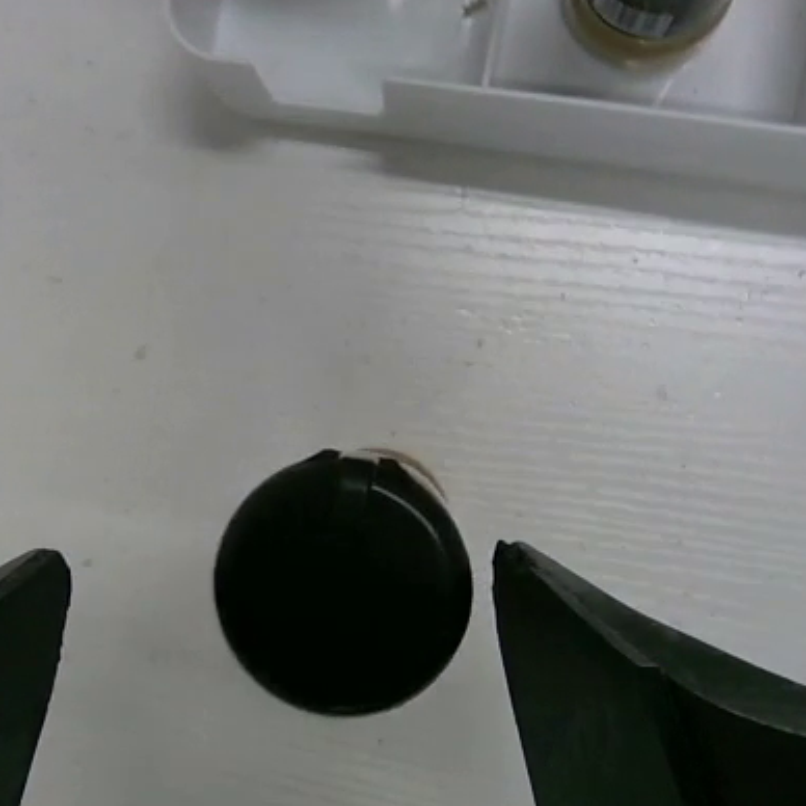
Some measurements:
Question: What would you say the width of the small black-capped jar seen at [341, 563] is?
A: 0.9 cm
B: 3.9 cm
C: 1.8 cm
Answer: B

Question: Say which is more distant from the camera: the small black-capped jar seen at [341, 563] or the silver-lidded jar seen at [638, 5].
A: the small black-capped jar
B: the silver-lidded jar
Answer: B

